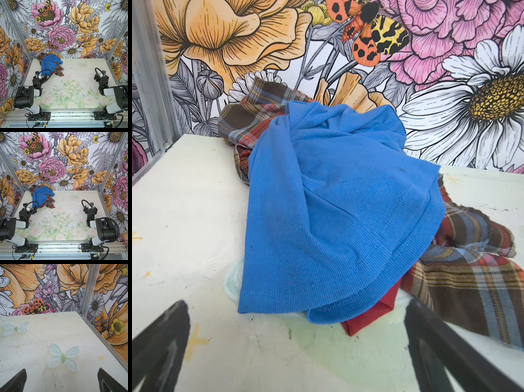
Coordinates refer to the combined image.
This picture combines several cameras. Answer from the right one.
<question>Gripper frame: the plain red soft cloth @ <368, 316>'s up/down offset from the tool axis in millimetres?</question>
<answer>Down: 98 mm</answer>
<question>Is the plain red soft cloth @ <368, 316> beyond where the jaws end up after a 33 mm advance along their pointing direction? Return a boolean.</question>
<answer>True</answer>
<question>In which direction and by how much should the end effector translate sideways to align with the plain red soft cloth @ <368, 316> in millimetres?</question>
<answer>Right: 65 mm</answer>
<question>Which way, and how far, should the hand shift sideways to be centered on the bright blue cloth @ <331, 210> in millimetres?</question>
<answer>Right: 33 mm</answer>
